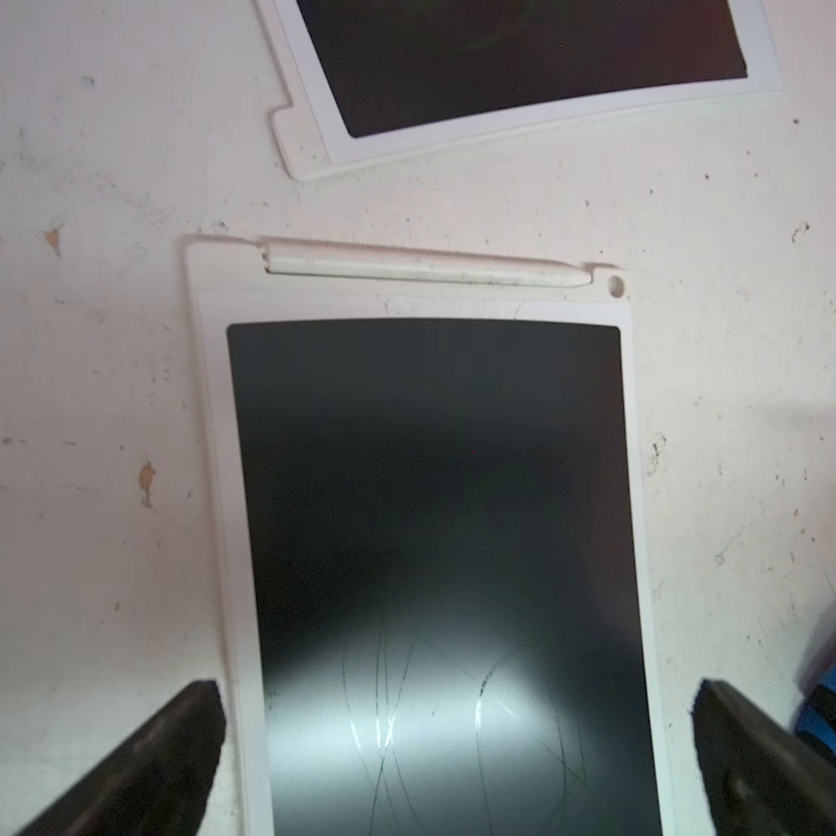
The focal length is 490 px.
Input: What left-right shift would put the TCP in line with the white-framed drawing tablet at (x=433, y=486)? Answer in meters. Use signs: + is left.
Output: +0.006
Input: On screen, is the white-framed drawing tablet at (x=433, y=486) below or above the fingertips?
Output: above
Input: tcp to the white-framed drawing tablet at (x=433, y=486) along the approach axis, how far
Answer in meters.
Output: 0.075
